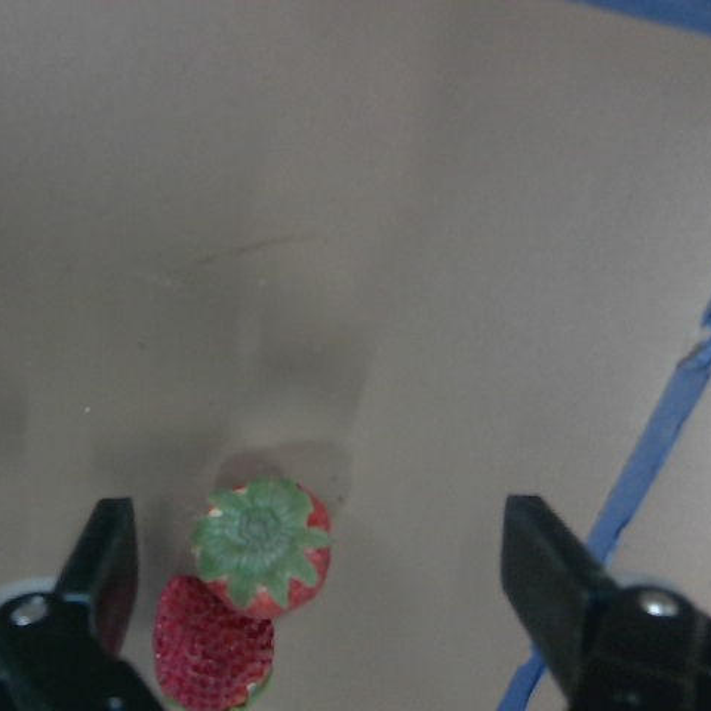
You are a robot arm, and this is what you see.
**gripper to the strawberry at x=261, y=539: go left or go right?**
left

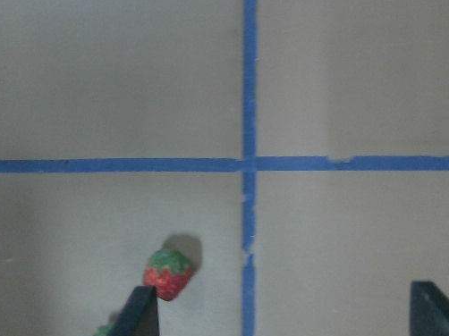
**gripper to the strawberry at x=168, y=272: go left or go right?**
left

